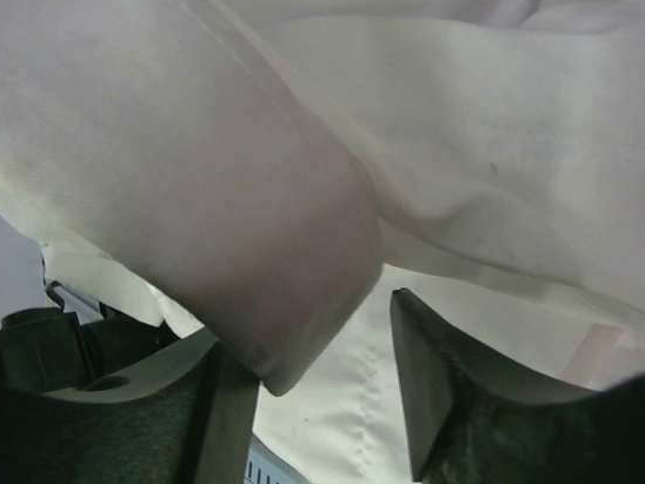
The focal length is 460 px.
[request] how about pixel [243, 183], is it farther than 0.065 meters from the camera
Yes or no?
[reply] Yes.
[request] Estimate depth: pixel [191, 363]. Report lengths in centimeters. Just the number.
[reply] 8.7
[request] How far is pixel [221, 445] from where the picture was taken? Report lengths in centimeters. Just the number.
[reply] 9.2
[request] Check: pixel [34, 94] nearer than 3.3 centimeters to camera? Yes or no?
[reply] No.
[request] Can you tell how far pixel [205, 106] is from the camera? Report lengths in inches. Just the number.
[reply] 3.5
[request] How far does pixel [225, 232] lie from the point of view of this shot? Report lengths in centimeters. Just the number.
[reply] 9.1
